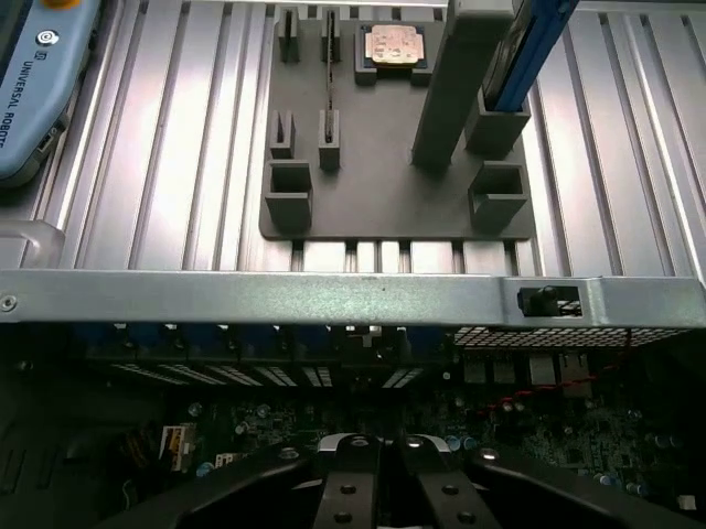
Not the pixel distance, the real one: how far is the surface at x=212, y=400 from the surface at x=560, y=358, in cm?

20.6cm

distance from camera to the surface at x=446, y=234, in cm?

32.1cm

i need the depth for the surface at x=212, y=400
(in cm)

26.3cm

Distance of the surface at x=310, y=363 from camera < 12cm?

no

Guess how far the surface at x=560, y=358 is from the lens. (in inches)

9.7in

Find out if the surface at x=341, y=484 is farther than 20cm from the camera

no

